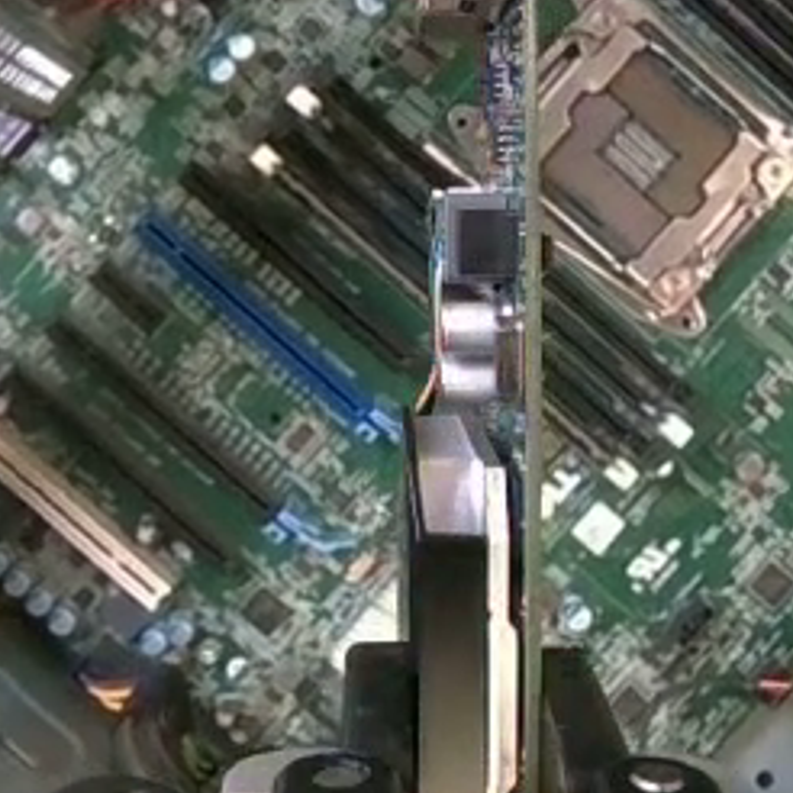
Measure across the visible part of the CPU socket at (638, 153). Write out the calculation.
Real size ≈ 6.8 cm
Edges: (568, 237), (712, 67)
Apparent size = √((712 − 568)² + (237 − 67)²) = 223 px
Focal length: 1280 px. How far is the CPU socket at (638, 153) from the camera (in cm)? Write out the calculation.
Depth = focal length × real size / apparent size = 1280 × 6.8 / 223 = 39.0 cm
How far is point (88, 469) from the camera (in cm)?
39.0
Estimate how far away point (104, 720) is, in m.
0.391
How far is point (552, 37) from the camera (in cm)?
38.9
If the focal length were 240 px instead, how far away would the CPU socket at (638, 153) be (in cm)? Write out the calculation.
Depth = focal length × real size / apparent size = 240 × 6.8 / 223 = 7.3 cm
